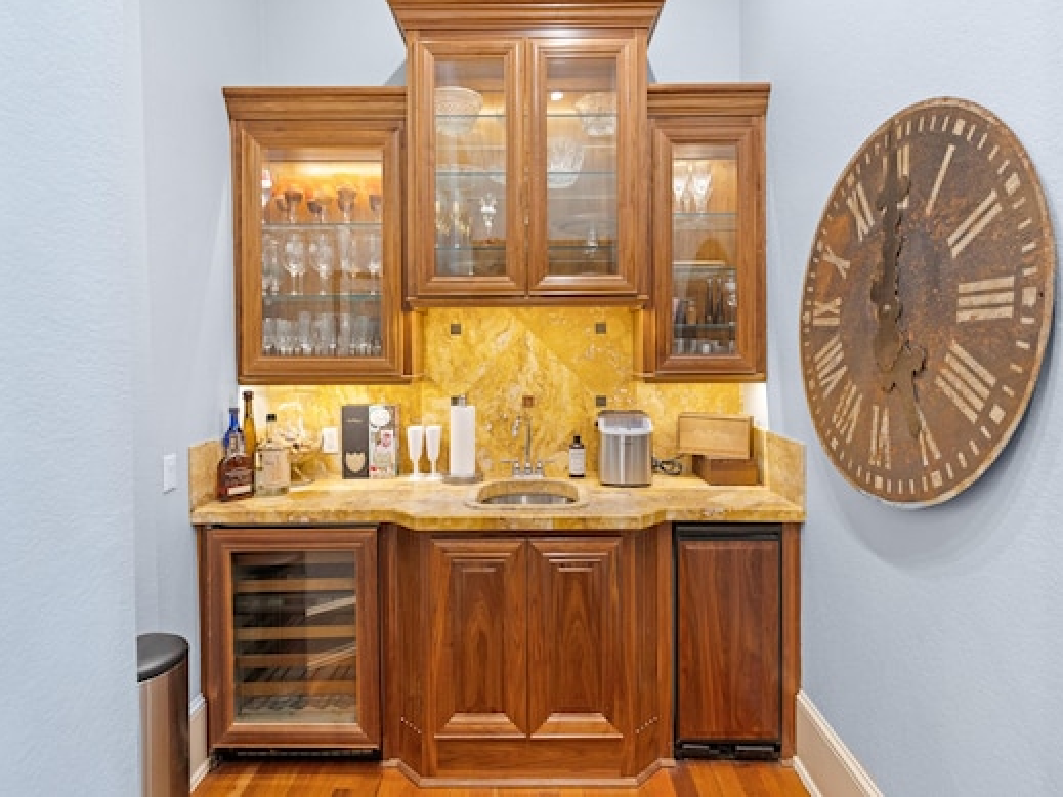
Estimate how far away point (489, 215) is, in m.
2.689
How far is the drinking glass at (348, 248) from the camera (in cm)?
283.0
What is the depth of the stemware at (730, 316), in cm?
277.7
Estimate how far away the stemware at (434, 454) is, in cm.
298.8
